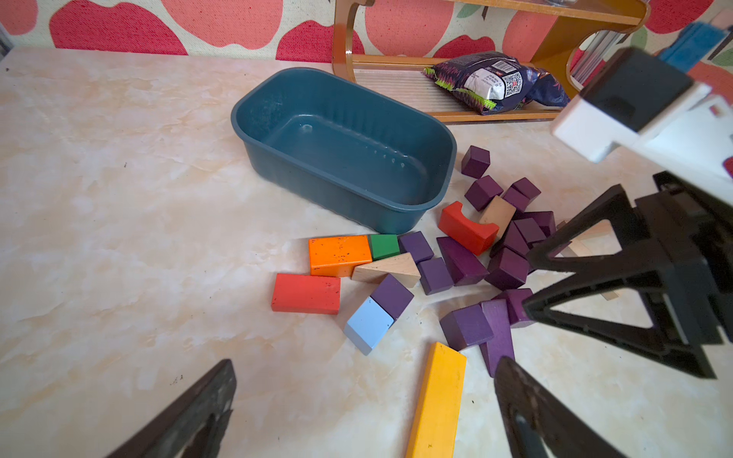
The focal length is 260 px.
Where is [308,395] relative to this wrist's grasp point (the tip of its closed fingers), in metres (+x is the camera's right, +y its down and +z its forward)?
(-0.043, 0.078, 0.109)

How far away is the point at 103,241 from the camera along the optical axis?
0.240 m

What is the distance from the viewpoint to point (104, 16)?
1.293ft

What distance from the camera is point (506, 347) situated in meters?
0.241

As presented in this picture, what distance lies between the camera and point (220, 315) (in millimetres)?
224

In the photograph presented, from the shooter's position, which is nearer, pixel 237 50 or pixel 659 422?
pixel 659 422

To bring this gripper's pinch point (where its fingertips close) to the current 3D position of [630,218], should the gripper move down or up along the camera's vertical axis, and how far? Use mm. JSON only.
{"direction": "up", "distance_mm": 54}

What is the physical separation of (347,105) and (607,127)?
0.300 m

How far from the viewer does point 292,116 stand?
0.370 metres

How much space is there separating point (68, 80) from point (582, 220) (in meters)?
0.609

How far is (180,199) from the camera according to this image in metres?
0.278

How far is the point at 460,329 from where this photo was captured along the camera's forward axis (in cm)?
22.6

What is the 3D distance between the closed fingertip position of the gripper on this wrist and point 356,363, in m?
0.142

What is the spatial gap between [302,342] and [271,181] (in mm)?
173

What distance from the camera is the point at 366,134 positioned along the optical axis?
0.377m

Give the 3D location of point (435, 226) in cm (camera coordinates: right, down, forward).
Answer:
(9.1, 0.3, 32.1)

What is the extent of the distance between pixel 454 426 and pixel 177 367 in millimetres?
219

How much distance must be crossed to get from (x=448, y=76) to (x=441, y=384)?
47.2 centimetres

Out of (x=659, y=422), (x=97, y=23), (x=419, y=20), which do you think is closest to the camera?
(x=659, y=422)

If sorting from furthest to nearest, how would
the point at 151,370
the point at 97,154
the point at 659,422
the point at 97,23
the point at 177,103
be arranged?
the point at 97,23 > the point at 177,103 > the point at 97,154 > the point at 659,422 > the point at 151,370

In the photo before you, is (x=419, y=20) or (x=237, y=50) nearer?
(x=237, y=50)

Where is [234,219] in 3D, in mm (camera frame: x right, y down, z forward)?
(-137, -4, 277)

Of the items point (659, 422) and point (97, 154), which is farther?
point (97, 154)

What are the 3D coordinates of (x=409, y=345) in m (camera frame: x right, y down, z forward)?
(0.044, 0.106, 0.239)

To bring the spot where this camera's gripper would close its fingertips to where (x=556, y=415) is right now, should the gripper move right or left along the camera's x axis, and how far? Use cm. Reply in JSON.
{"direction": "right", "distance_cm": 5.0}

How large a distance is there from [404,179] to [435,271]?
0.434ft

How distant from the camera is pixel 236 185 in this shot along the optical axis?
0.301m
